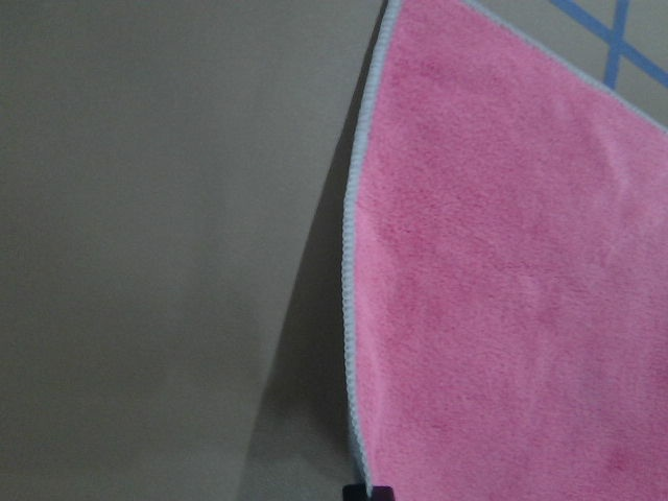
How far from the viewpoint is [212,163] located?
0.18m

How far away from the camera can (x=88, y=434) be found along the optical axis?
0.522ft

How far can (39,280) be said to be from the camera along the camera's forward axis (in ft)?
0.52

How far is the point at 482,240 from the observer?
227 mm

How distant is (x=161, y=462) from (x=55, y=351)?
52 millimetres

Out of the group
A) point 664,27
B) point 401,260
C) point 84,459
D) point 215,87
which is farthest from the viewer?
point 664,27

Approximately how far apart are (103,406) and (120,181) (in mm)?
77

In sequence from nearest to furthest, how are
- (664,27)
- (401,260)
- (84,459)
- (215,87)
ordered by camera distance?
(84,459) < (215,87) < (401,260) < (664,27)

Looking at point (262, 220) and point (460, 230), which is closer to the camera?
point (262, 220)

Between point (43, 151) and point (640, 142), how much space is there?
303 millimetres

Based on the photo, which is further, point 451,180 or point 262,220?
point 451,180

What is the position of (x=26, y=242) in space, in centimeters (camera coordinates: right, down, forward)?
(-10.0, -0.3, 15.7)

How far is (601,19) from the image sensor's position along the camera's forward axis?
282mm

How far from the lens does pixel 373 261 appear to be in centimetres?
20.4

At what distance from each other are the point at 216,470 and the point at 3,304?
0.09 m

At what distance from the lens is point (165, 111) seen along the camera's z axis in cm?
17.9

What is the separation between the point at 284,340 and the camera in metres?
0.19

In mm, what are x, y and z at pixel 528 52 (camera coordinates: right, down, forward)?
(102, -105, 253)

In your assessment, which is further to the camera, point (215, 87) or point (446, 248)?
point (446, 248)

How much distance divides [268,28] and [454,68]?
9.1 centimetres

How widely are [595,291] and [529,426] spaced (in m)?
0.08

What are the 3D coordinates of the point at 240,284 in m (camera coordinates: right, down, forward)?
(-0.035, 0.012, 0.183)

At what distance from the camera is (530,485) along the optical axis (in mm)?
224
